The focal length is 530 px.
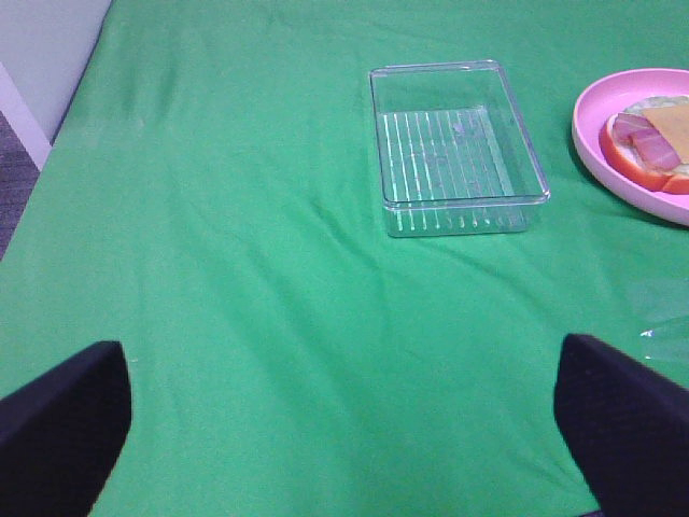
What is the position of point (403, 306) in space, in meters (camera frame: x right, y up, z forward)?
(0.047, -0.056, 0.413)

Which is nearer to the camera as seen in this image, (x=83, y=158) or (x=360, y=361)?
(x=360, y=361)

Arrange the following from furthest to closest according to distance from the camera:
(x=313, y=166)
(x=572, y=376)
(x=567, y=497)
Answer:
1. (x=313, y=166)
2. (x=567, y=497)
3. (x=572, y=376)

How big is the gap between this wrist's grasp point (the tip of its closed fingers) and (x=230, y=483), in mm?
256

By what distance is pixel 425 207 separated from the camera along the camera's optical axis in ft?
1.39

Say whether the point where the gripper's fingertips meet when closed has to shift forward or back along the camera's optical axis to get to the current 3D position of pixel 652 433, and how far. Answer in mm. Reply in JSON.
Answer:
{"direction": "back", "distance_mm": 32}

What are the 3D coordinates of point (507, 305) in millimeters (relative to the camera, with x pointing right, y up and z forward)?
(127, -54, 411)

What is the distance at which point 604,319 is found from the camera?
402 millimetres

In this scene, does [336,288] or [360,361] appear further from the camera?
[336,288]

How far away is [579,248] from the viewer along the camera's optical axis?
0.45 meters

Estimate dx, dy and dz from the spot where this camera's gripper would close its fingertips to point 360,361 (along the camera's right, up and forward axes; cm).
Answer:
(1.3, -5.9, 26.3)

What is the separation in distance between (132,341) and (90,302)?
0.06 meters

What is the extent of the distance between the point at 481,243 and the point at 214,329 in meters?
0.23

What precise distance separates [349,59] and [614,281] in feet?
1.25

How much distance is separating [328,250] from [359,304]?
6.0 centimetres

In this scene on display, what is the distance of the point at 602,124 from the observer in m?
0.53

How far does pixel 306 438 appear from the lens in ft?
1.15

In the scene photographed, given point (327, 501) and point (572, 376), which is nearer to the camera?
point (572, 376)

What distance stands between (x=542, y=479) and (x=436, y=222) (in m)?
0.20

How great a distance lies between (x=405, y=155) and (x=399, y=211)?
0.383 ft

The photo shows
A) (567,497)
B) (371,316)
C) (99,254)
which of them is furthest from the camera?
(99,254)

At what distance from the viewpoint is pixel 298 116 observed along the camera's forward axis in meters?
0.57

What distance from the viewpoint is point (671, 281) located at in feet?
1.39

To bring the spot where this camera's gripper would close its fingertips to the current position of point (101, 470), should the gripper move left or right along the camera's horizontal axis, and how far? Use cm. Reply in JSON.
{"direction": "left", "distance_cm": 4.8}

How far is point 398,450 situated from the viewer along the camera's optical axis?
34.4 cm

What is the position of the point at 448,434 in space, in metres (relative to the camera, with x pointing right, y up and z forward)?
(0.069, -0.130, 0.349)

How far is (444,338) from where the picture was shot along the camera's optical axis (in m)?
0.39
